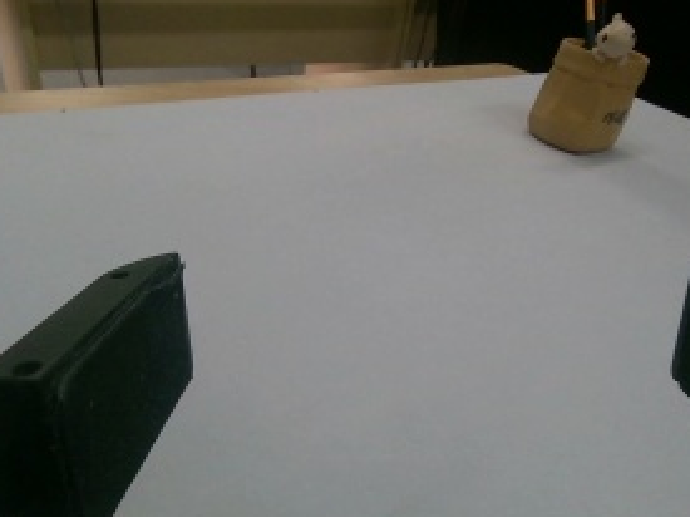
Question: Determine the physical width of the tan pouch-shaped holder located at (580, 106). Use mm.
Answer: about 73 mm

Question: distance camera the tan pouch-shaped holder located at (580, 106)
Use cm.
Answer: about 43 cm

